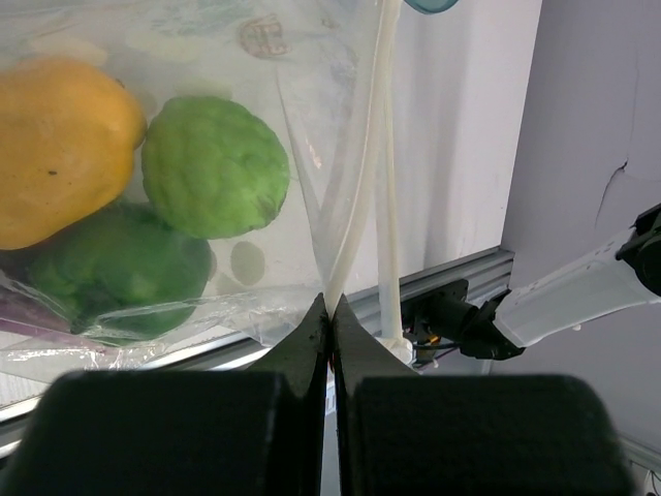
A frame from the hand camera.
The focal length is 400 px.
Input: Give me the range from the camera to the surface at x=500, y=319. (Unit: centimeters) Tell me briefly.
Output: Depth: 51.2 cm.
Input: Tell me how far into the scene the surface at x=556, y=214 sits, measured from the camera. (Unit: centimeters) Tell me briefly.
Output: 75.8 cm.
Input: Check which of the surface at x=84, y=359 and the surface at x=184, y=459 is farther from the camera. Tell me briefly.
Output: The surface at x=84, y=359, by depth.
Input: How far away from the viewer does the surface at x=464, y=22 sit, in centimeters? Tell me briefly.
Output: Estimated at 51.1 cm.
Input: Does the gap between the lens and the surface at x=479, y=193 exceed 40 cm?
Output: Yep
Input: Let me know the depth of the surface at x=629, y=62. (Unit: centimeters) Tell me briefly.
Output: Depth: 64.3 cm.
